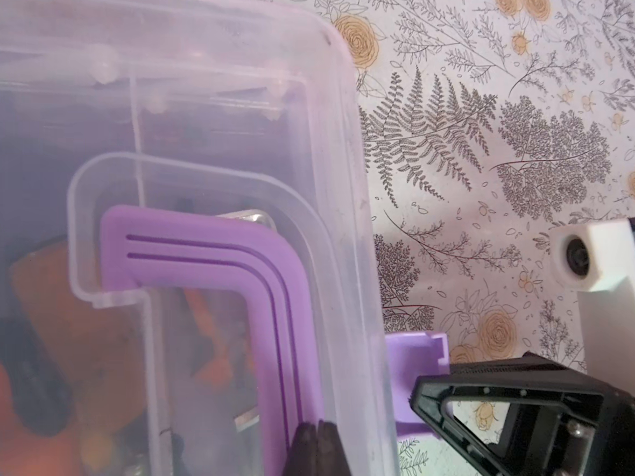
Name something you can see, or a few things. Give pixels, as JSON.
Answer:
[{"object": "clear lid", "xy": [207, 64]}, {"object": "purple handle", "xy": [201, 255]}]

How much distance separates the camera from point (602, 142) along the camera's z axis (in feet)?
1.185

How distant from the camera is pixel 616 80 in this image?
1.255ft

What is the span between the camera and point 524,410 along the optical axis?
18.3 cm

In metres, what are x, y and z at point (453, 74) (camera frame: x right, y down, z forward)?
(0.114, -0.128, 0.302)

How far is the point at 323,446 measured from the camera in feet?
0.269

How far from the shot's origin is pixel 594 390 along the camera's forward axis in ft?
0.507

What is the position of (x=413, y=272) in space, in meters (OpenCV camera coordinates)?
(0.070, 0.024, 0.264)

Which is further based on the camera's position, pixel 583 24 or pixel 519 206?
pixel 583 24

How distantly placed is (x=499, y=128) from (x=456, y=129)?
4.8 cm

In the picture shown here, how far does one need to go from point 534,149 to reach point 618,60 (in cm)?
17.7

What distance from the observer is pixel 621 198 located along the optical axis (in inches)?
14.20

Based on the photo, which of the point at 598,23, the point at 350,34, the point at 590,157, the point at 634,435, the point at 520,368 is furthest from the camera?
the point at 598,23

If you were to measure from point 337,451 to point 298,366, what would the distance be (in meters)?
0.024

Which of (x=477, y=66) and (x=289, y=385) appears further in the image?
(x=477, y=66)

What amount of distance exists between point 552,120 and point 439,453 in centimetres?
29.3

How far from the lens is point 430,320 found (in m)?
0.264

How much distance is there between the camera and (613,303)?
176mm
